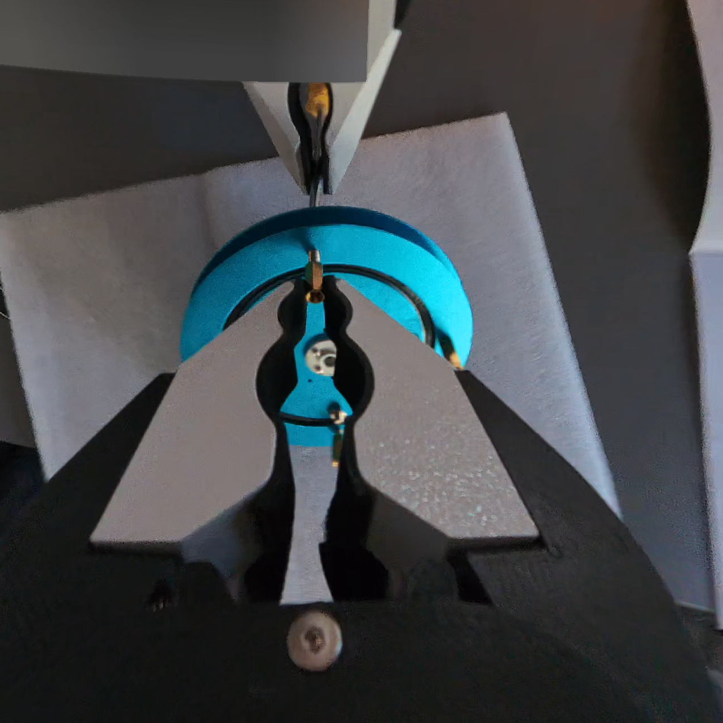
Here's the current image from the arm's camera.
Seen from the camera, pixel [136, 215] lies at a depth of 220mm.
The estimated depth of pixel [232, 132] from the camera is 227mm.
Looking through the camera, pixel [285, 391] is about 107mm away.
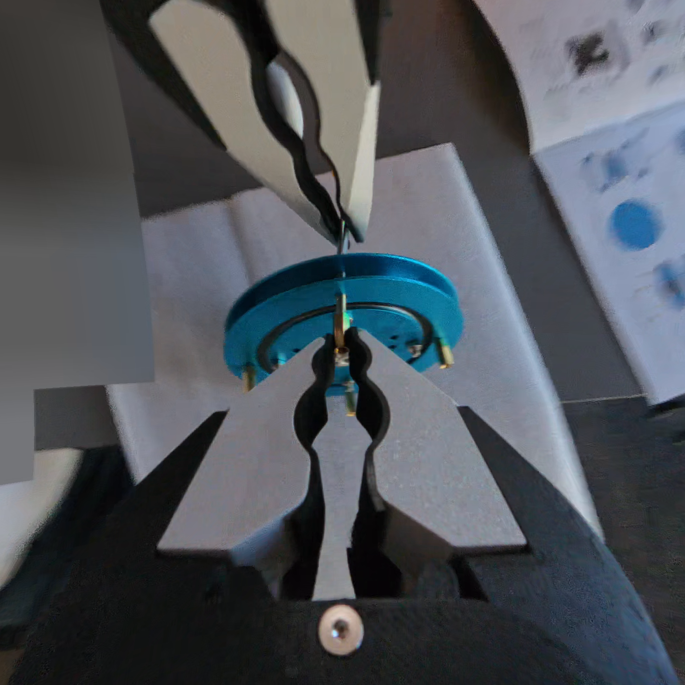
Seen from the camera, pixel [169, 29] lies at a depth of 127mm.
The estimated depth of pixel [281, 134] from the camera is 150mm.
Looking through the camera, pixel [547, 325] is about 274mm away.
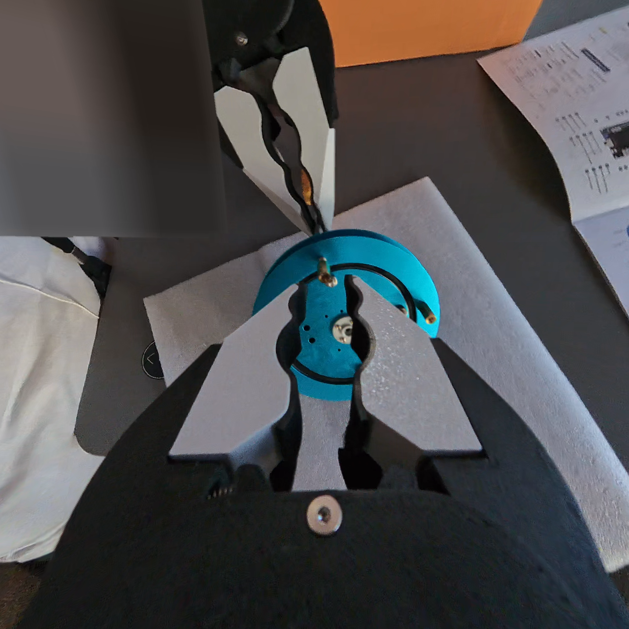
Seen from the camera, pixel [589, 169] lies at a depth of 237mm.
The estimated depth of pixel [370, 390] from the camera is 78mm.
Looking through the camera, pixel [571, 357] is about 215mm away.
